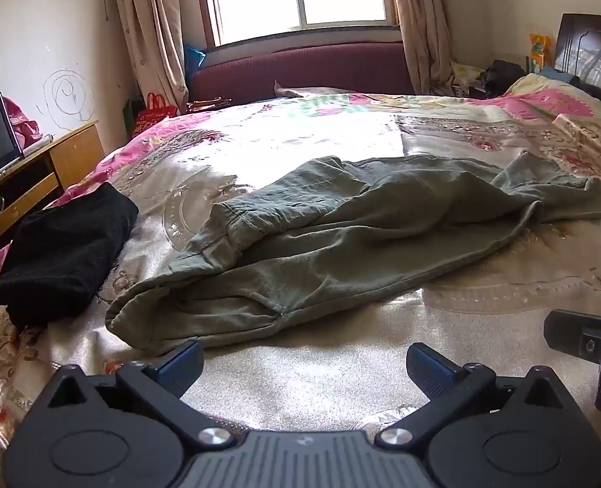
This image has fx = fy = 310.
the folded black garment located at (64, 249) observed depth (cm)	32.9
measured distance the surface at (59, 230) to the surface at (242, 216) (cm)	29.2
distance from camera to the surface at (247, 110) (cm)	114.8
